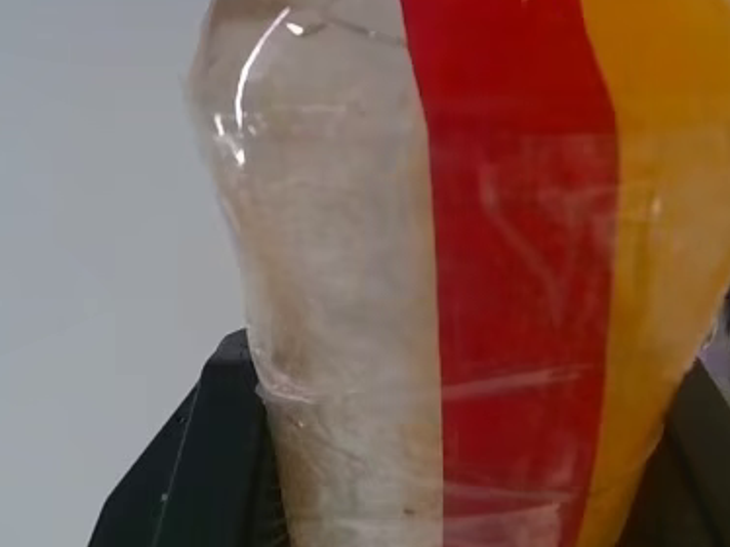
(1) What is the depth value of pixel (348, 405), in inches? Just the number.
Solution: 2.5
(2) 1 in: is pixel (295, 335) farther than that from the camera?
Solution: Yes.
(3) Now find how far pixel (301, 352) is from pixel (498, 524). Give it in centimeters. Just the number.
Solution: 2.3
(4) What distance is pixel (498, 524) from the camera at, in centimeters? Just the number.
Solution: 6.8
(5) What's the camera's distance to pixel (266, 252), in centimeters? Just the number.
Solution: 6.3
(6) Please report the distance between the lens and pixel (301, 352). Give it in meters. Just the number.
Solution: 0.065
